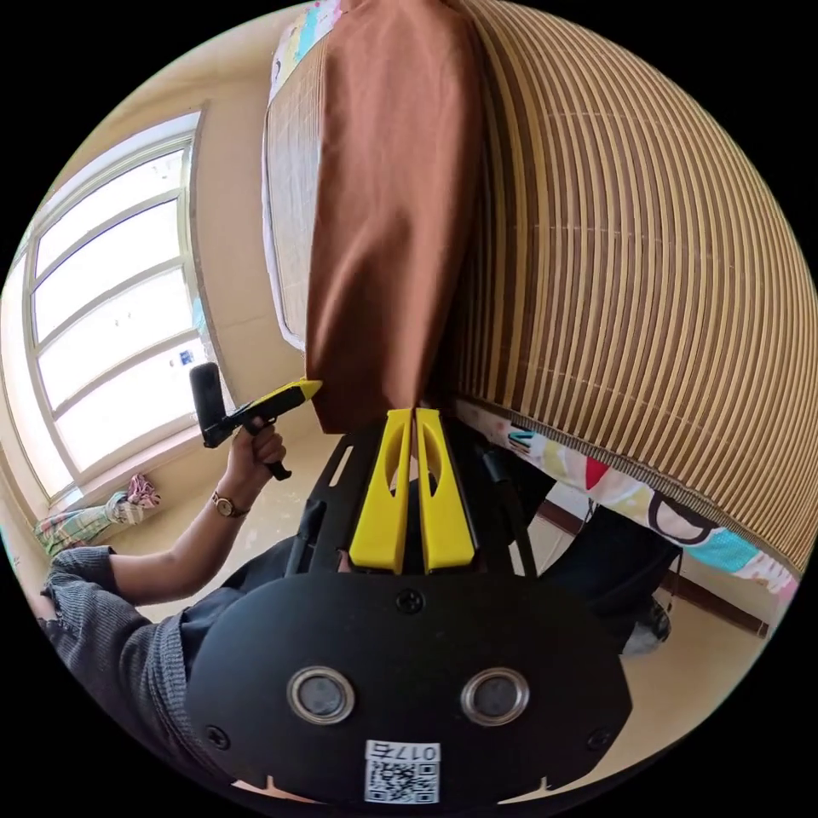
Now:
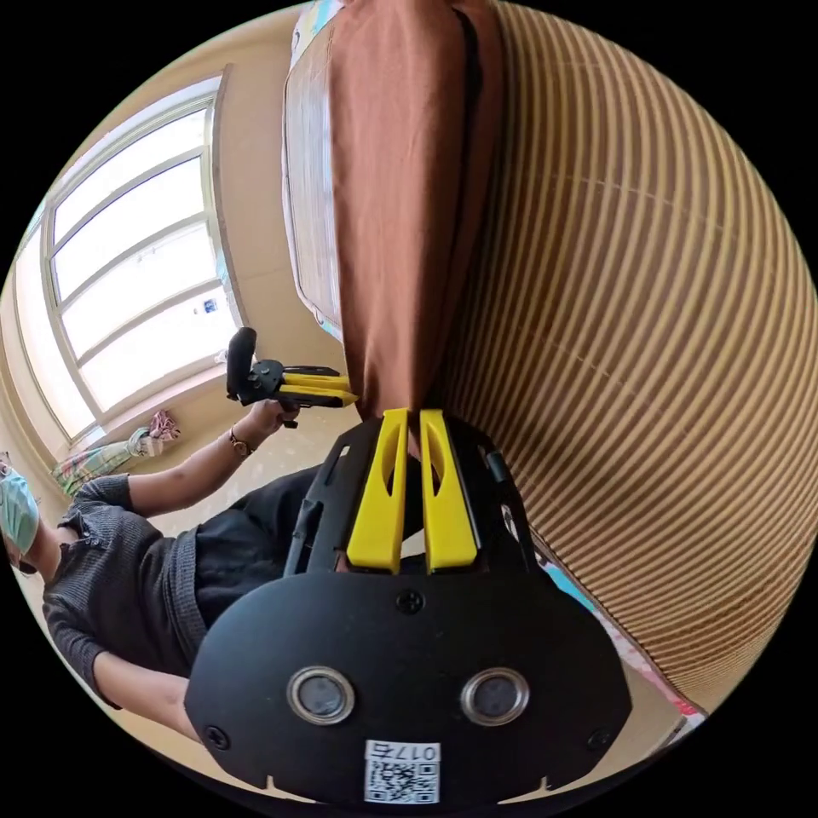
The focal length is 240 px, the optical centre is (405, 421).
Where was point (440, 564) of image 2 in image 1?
on the gripper
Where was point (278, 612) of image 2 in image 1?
on the gripper
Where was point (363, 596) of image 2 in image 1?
on the gripper
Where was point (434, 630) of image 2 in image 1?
on the gripper
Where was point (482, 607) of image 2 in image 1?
on the gripper
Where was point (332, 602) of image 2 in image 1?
on the gripper
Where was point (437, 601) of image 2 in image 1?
on the gripper
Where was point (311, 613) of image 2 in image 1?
on the gripper
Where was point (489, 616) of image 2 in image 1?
on the gripper
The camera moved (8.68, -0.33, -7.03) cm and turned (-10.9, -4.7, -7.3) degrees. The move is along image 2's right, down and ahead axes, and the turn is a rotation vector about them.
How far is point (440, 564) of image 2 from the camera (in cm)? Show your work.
In image 1: it moves with the camera, so can't triangulate
Depth by eye ≈ 5.9 cm
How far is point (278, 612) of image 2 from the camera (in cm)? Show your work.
In image 1: it moves with the camera, so can't triangulate
Depth by eye ≈ 4.0 cm
